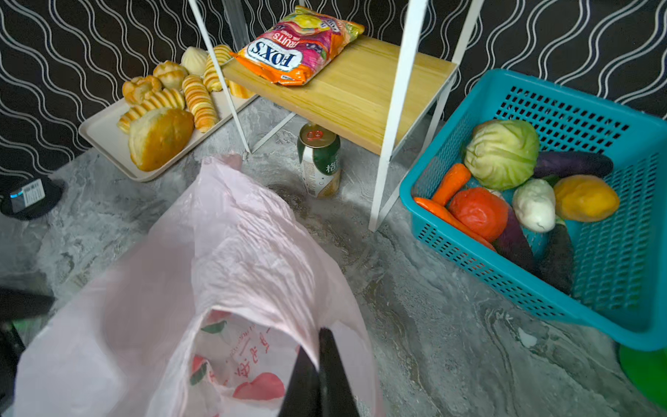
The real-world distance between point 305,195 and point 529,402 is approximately 38.0 cm.
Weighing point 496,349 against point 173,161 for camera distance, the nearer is point 496,349.
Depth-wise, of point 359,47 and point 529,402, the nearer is point 529,402.
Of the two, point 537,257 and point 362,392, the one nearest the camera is point 362,392.
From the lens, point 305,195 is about 43.9 cm away.
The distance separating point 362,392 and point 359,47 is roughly 40.9 cm.
